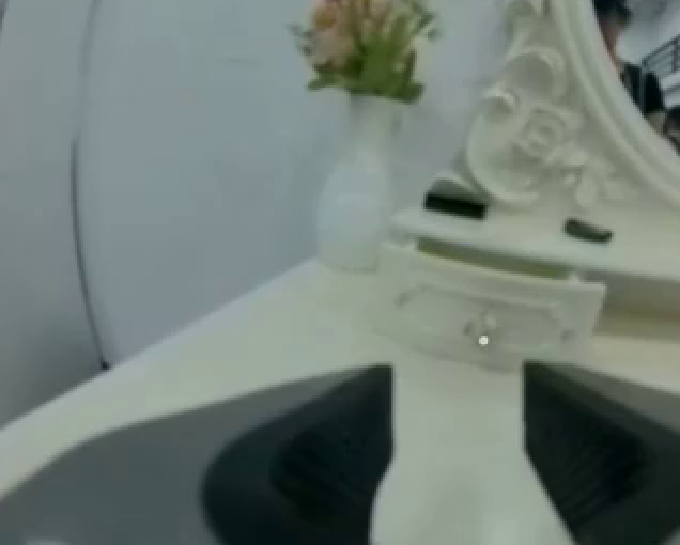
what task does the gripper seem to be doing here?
Probably opening or closing a small drawer
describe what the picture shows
Two dark gripper fingers point toward a white vanity with a slightly open small drawer, an ornate mirror frame, two small dark objects on a ledge and a white vase of flowers.
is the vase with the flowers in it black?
No, the vase is white
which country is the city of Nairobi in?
Kenya
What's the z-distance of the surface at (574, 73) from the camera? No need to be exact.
9 inches.
